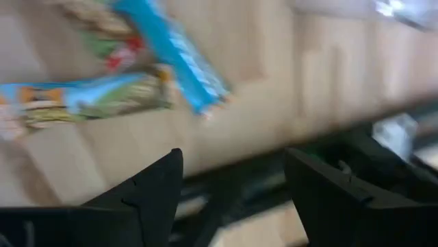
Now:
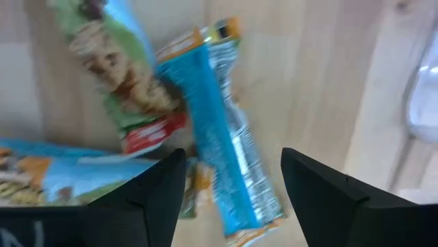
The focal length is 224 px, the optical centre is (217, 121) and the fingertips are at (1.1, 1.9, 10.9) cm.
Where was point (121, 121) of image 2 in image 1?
[99, 49]
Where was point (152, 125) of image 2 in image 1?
[122, 48]
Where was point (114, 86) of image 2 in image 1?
[87, 23]
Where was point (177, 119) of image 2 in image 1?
[137, 40]
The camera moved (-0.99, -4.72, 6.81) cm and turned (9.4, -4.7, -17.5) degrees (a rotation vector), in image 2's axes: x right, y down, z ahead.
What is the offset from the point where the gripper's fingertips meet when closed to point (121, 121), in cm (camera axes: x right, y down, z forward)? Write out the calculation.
In image 1: (99, 49)
Lens distortion: small
Without the rotation = (99, 49) rotated by (-9.4, 4.7, 17.5) degrees = (145, 63)
Shift in y = 63 - 121 = -58 px
Pixels from centre = 63 - 121 = -58 px
Depth = (focal length * move down - pixels from centre * move ahead) / shift = (224 * (-4.72) - (-58) * 6.81) / (-58) = (-1057.28 - (-394.98)) / (-58) = -662.3 / (-58) = 11.4 cm
Right of the camera = (x - centre x) * depth / focal length = (121 - 217) * 11.4 / 224 = -4.9 cm
Down from the camera = (y - centre y) * depth / focal length = (121 - 121) * 11.4 / 224 = 0.0 cm
From the fingertips = (right, down, depth) - fingertips = (-4.9, 0.0, 11.4) - (1.1, 1.9, 10.9) = (-6.0, -1.9, 0.5) cm
Between the fingers? no
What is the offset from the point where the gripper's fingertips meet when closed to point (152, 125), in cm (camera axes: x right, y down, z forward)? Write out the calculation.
In image 1: (122, 48)
Lens distortion: small
Without the rotation = (122, 48) rotated by (-9.4, 4.7, 17.5) degrees = (165, 67)
Shift in y = 67 - 125 = -58 px
Pixels from centre = 67 - 121 = -54 px
Depth = (focal length * move down - pixels from centre * move ahead) / shift = (224 * (-4.72) - (-54) * 6.81) / (-58) = (-1057.28 - (-367.74)) / (-58) = -689.54 / (-58) = 11.9 cm
Right of the camera = (x - centre x) * depth / focal length = (152 - 217) * 11.9 / 224 = -3.5 cm
Down from the camera = (y - centre y) * depth / focal length = (125 - 121) * 11.9 / 224 = 0.2 cm
From the fingertips = (right, down, depth) - fingertips = (-3.5, 0.2, 11.9) - (1.1, 1.9, 10.9) = (-4.6, -1.7, 1.0) cm
Between the fingers? maybe
